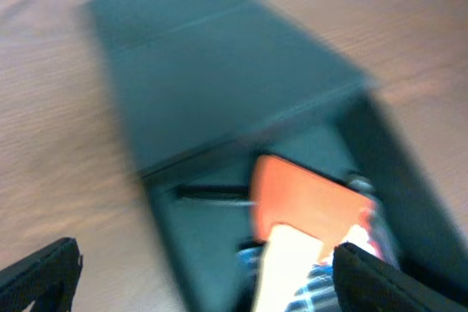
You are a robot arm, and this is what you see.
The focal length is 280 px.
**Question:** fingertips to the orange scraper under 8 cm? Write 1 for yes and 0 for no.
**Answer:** 0

